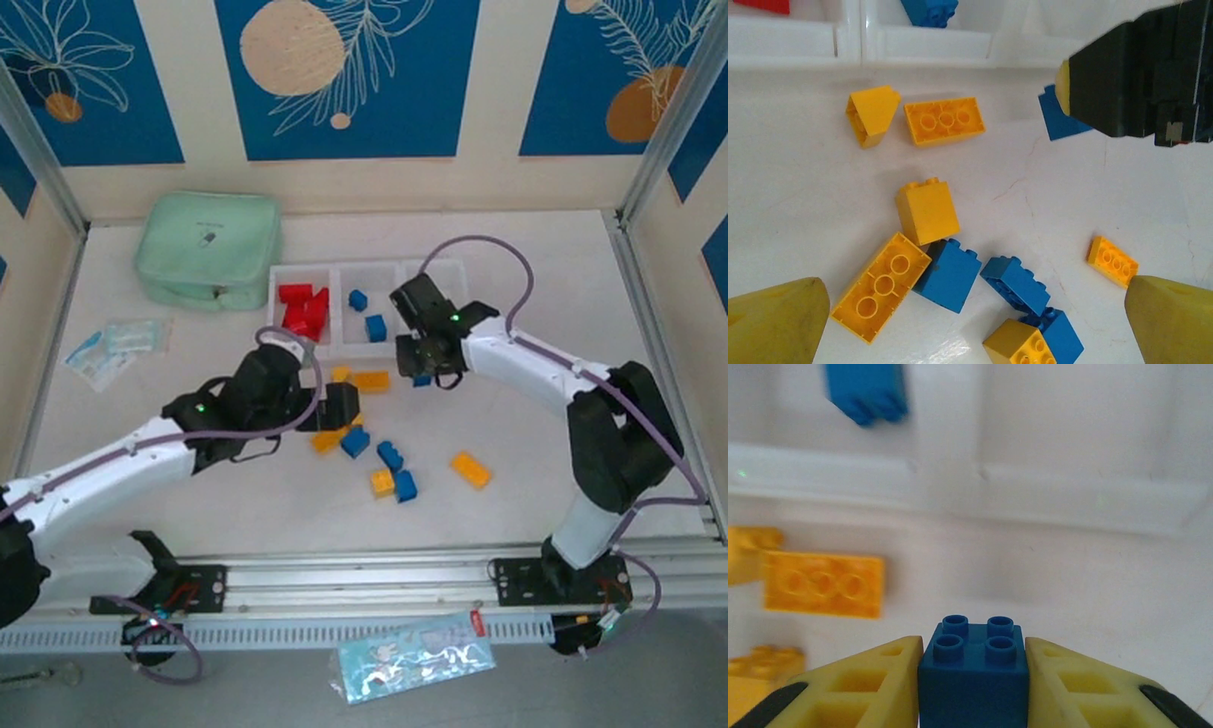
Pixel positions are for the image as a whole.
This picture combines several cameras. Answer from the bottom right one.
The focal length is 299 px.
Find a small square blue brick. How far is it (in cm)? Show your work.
Position in the image: (971, 671)
Opposite edges: (919, 671), (1028, 671)
Apparent size = 1028 - 919 = 109 px
Real size ≈ 3.0 cm
Distance = focal length · real size / apparent size = 299 · 3.0 / 109 = 8.2 cm
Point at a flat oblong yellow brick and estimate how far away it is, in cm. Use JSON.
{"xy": [824, 584], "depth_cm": 15.6}
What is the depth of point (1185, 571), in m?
0.162
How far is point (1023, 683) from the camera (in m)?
0.082
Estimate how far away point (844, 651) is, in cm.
17.7
